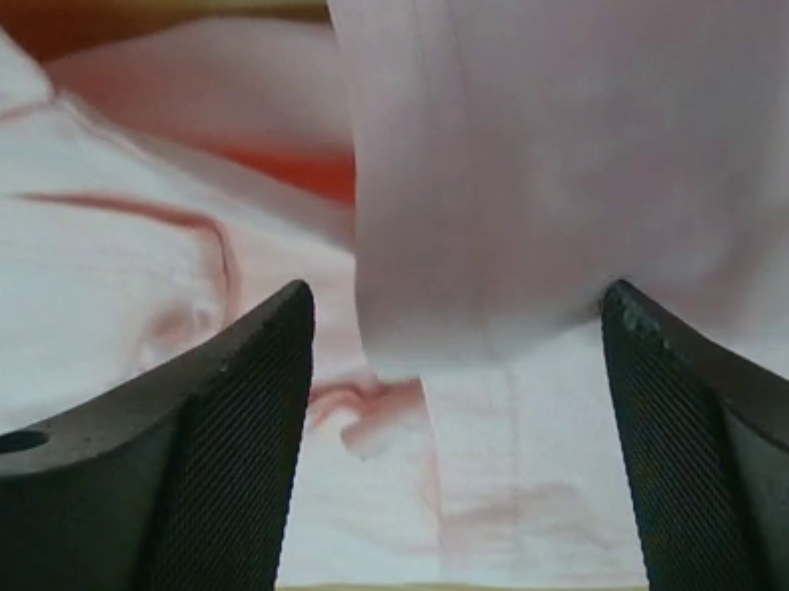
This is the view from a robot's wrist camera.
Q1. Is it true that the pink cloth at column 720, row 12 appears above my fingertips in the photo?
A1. Yes

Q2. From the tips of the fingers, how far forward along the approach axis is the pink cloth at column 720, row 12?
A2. About 0.037 m

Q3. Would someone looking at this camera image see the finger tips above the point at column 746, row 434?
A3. Yes

